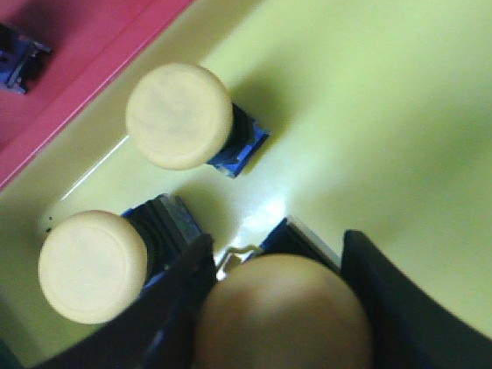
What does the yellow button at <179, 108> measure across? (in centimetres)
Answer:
3.8 cm
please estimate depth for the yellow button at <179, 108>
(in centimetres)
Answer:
15.3 cm
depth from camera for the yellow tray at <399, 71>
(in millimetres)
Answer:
215 mm
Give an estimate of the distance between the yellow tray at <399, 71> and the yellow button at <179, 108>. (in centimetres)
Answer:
11.7 cm
